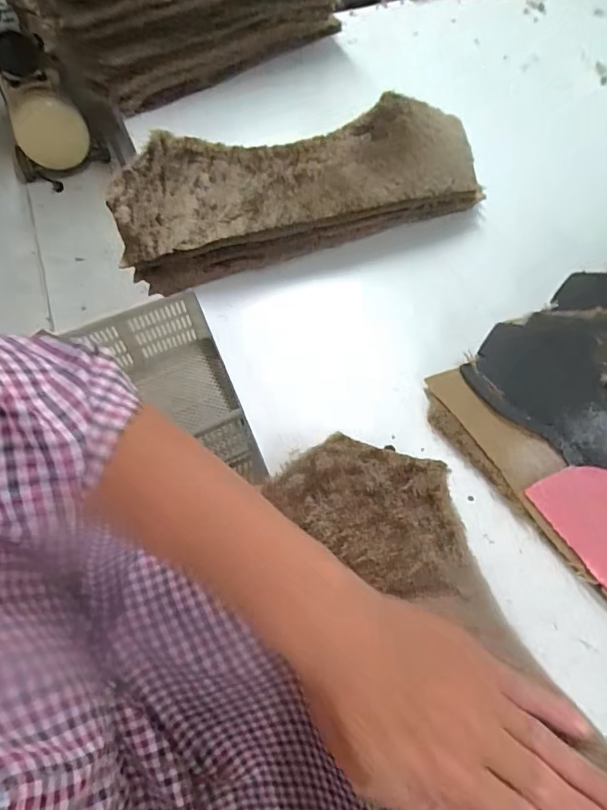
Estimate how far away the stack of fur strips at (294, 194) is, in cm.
46.7
